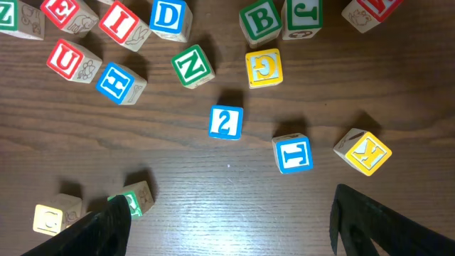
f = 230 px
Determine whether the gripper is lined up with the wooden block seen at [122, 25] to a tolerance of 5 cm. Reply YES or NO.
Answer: NO
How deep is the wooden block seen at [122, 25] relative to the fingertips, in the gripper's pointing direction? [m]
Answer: approx. 0.159 m
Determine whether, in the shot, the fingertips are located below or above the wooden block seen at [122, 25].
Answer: below
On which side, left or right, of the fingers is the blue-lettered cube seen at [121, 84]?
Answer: left
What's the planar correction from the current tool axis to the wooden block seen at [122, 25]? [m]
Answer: 0.096 m to the left, 0.069 m up
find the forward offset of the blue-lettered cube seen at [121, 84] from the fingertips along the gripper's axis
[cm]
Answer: approx. 14.1 cm
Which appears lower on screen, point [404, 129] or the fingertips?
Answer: the fingertips
